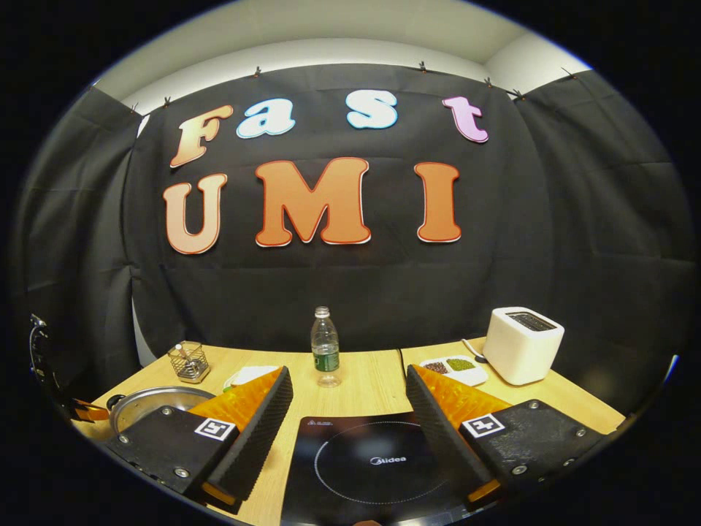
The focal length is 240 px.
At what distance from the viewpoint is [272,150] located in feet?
2.25

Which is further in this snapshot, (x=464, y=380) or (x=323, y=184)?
(x=323, y=184)

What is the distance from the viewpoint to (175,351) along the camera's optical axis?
1.582ft

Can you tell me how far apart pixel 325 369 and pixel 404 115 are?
0.96 m

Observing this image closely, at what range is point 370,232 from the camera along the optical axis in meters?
0.73

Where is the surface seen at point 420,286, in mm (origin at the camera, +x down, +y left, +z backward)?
(89, -232, -753)

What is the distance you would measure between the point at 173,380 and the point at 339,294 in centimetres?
62.1

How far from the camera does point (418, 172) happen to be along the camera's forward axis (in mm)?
717

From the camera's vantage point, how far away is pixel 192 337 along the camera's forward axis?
0.75 meters

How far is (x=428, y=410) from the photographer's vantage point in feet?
0.30

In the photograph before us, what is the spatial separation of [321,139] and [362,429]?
89.0 cm

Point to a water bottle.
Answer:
[324,346]

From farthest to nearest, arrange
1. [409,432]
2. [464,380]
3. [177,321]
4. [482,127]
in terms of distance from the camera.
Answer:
[177,321] > [482,127] > [464,380] > [409,432]

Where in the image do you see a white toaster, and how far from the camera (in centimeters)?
(524, 342), 36.3 centimeters

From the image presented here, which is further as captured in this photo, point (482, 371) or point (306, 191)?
point (306, 191)

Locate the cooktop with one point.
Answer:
(366, 461)

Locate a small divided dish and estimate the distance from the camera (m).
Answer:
[456,367], 0.510 m

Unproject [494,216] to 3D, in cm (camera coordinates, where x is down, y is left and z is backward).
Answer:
(-19.6, -53.0, -73.0)

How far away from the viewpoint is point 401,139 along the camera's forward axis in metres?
0.70

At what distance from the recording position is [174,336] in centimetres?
72.8
